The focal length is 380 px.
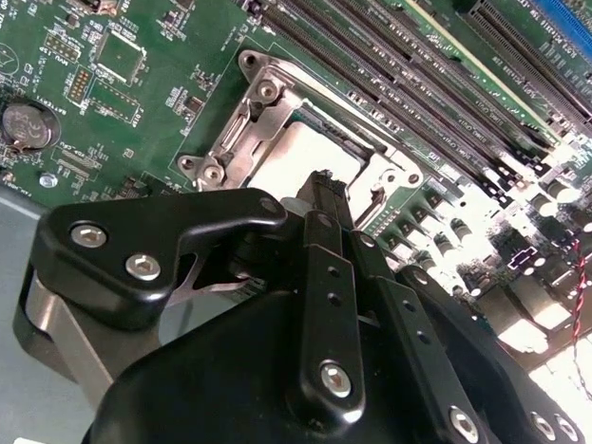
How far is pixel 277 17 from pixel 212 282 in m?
0.11

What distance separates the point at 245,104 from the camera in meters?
0.16

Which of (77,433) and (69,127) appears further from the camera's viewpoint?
(69,127)

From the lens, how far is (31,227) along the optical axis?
18.0 centimetres

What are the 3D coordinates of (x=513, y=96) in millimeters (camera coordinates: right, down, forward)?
(79, -46, 135)

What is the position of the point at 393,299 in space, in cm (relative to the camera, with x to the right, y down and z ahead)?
(2.4, 1.9, 9.3)

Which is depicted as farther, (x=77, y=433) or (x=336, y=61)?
(x=336, y=61)

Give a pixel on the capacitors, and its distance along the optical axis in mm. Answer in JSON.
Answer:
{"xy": [559, 192], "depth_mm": 182}

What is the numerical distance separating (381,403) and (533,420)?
0.04 meters

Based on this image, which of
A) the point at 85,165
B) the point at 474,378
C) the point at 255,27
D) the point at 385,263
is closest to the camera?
the point at 474,378

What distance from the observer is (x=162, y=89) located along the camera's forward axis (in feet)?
0.53

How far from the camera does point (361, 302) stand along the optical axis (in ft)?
0.34

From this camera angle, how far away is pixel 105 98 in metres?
0.16

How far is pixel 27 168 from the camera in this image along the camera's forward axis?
0.18 m

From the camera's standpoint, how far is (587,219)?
19.0cm

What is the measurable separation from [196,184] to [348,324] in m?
0.12

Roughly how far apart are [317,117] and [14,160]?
0.15m

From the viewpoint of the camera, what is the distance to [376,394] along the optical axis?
2.88 inches
